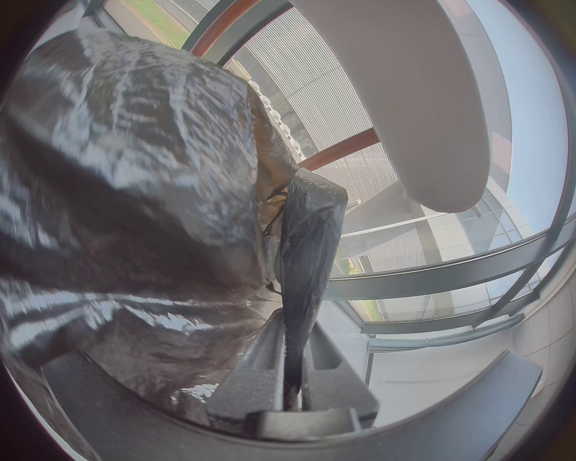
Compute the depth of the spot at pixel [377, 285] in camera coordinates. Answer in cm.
94.9 cm
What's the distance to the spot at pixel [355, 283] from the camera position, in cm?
106.1 cm
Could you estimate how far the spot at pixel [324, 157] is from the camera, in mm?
287 mm
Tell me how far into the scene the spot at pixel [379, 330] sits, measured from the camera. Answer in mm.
1758 mm
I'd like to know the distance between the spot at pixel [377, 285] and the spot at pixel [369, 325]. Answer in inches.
57.7 in
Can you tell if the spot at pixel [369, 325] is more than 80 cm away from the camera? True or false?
true
